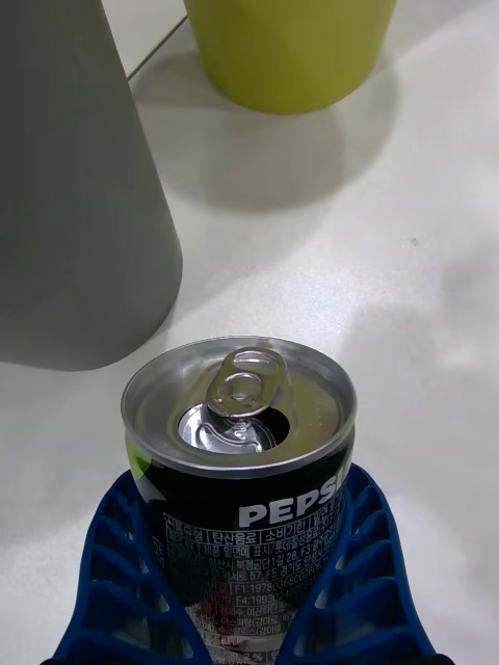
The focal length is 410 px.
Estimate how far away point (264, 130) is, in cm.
33.5
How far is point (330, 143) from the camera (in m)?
0.325
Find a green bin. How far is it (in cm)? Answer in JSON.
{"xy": [287, 47], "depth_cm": 27.6}
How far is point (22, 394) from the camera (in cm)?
29.7
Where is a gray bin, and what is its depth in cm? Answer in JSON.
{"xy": [72, 198], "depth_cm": 15.3}
